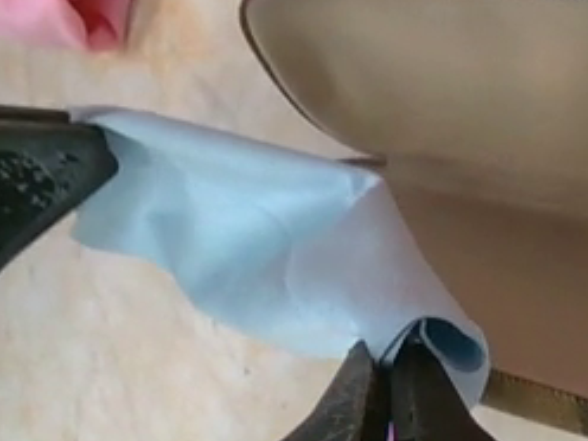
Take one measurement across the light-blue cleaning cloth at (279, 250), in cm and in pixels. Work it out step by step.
True size ≈ 3.8 cm
Edge pixels: (255, 335), (308, 155)
Apparent size = √((308 − 255)² + (335 − 155)²) = 188 px
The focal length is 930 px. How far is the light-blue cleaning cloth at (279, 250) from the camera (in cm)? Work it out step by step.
Distance from the camera = focal length × true size / apparent size = 930 × 3.8 / 188 = 18.8 cm
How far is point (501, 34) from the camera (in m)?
0.185
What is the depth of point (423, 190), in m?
0.236
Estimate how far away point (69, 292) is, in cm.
35.3
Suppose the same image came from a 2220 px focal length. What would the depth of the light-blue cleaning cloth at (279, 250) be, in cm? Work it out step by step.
Distance from the camera = focal length × true size / apparent size = 2220 × 3.8 / 188 = 44.9 cm
